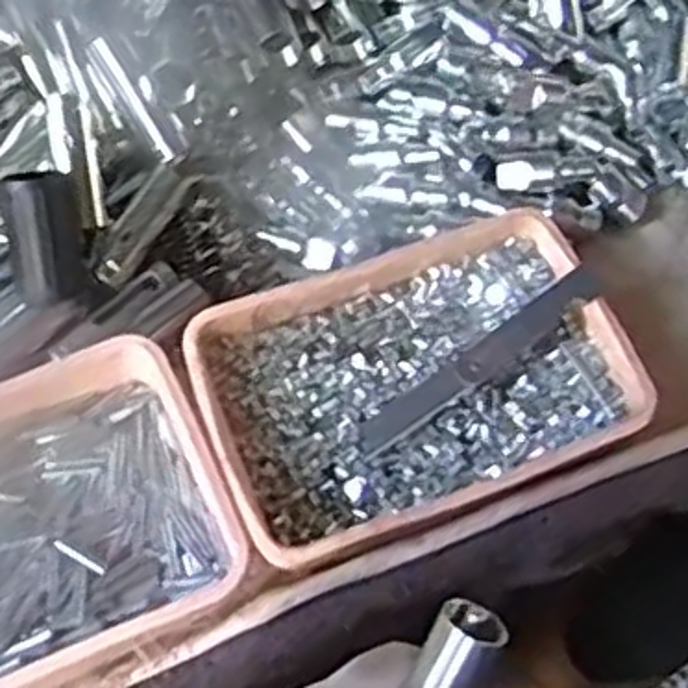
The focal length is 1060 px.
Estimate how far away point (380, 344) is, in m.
0.503
